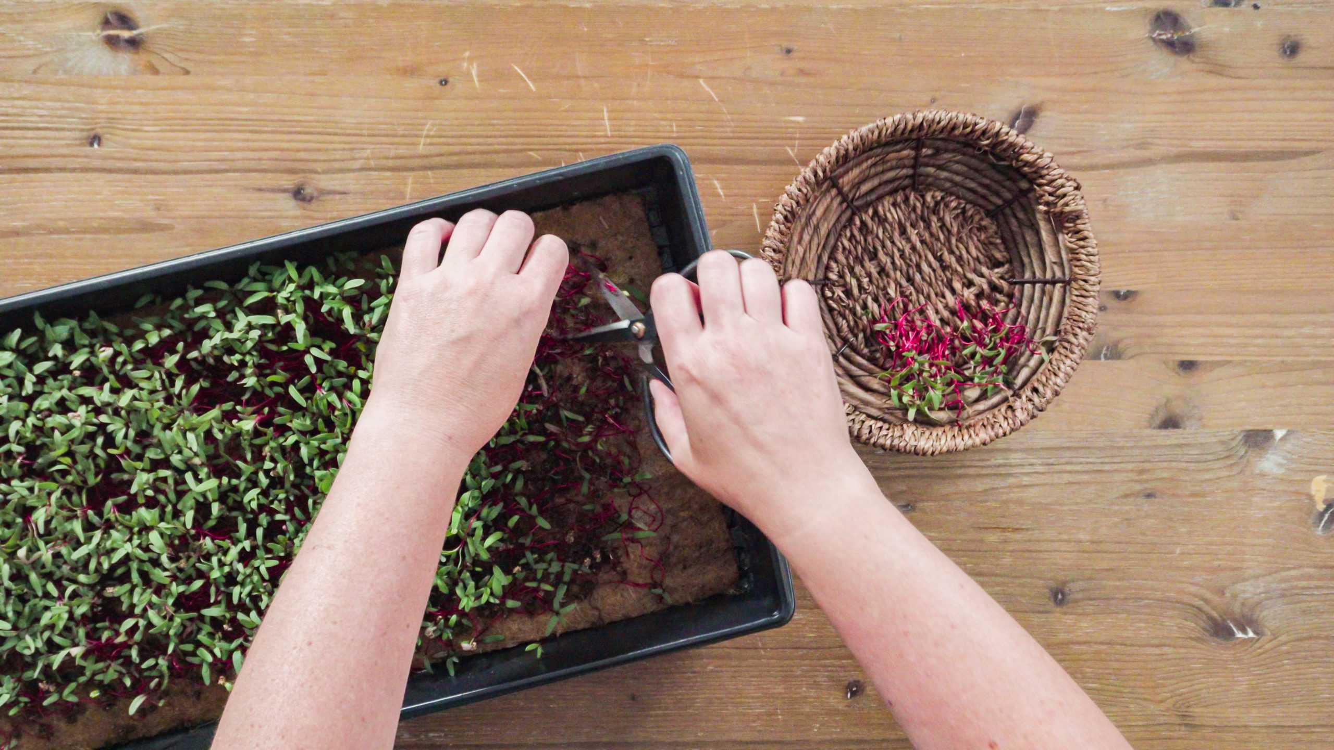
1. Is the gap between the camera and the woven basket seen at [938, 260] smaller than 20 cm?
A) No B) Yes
A) No
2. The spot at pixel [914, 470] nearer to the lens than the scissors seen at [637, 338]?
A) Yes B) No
B) No
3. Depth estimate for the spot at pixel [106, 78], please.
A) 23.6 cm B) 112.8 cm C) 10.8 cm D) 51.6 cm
D) 51.6 cm
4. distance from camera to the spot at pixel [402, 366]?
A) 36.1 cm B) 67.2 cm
A) 36.1 cm
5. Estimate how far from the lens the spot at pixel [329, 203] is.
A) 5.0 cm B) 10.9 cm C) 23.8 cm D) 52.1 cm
D) 52.1 cm
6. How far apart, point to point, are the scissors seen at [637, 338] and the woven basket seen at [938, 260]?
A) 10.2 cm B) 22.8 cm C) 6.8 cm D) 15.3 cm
B) 22.8 cm
